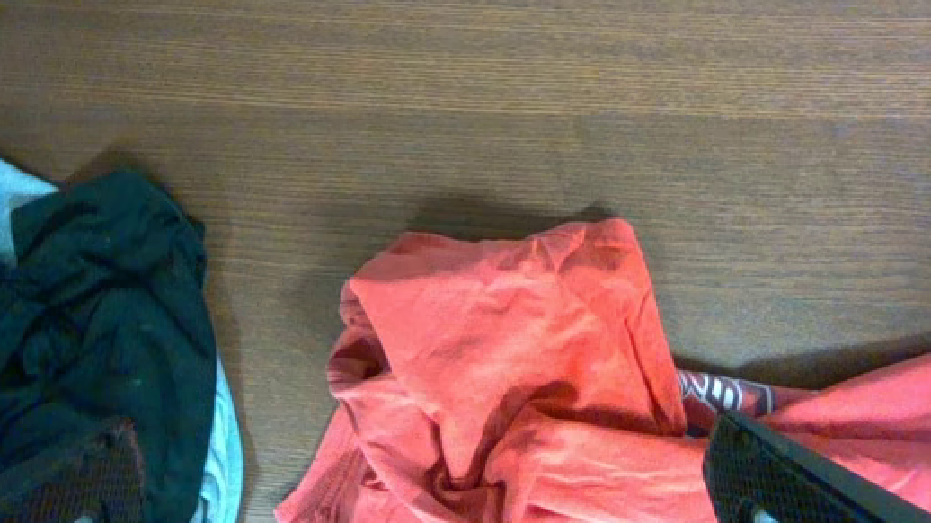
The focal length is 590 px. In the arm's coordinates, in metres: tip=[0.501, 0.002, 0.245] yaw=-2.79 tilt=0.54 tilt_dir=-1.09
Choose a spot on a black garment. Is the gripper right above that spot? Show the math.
Black garment: at (4, 354)
Spot straight below the gripper: (457, 337)
Gap right in the picture ≈ -0.251 m
Gap up in the picture ≈ -0.014 m
Picture right, in the arm's axes = (cos(yaw), sin(yaw)) = (cos(-2.79), sin(-2.79)) = (-0.939, -0.344)
Picture up, in the arm's axes = (-sin(yaw), cos(yaw)) = (0.344, -0.939)
Move = gap right × picture right + gap up × picture up = -0.251 × (-0.939, -0.344) + (-0.014) × (0.344, -0.939) = (0.231, 0.099) m
Goal = tip + move = (0.501, 0.002) + (0.231, 0.099) = (0.732, 0.101) m
Distance to move = √(0.231² + 0.099²) = 0.251 m
Lined up (within 0.02 m)? 0.251 ≥ 0.02, so no
